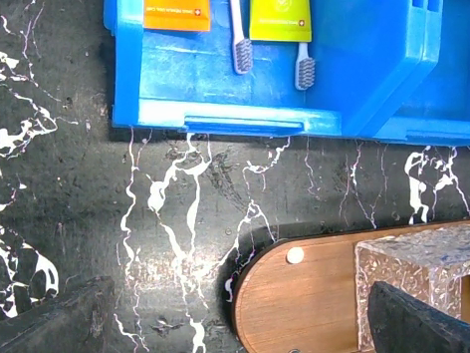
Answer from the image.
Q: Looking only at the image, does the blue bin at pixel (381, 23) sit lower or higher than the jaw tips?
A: In the image, the blue bin at pixel (381, 23) appears higher than the jaw tips.
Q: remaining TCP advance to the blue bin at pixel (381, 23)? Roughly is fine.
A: It's 16 centimetres.
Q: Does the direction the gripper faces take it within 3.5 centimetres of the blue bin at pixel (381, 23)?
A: No.
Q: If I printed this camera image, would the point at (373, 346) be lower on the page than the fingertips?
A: Yes.
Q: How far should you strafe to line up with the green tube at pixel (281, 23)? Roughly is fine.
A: Just about 3 centimetres to the right.
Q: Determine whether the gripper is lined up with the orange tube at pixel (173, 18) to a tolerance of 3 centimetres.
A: No.
